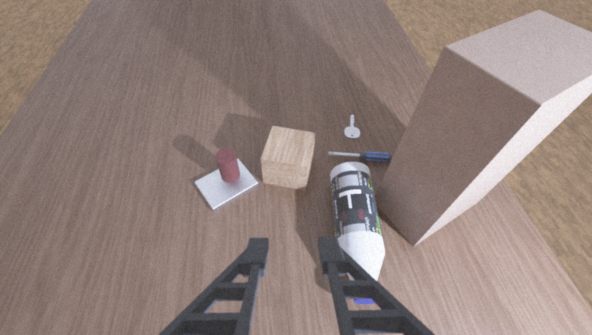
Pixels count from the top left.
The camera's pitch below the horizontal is 53 degrees.
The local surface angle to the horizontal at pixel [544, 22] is 0 degrees.
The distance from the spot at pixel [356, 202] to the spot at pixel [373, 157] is 13 centimeters.
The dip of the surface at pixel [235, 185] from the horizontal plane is 1 degree.
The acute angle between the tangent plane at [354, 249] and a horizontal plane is 35 degrees.
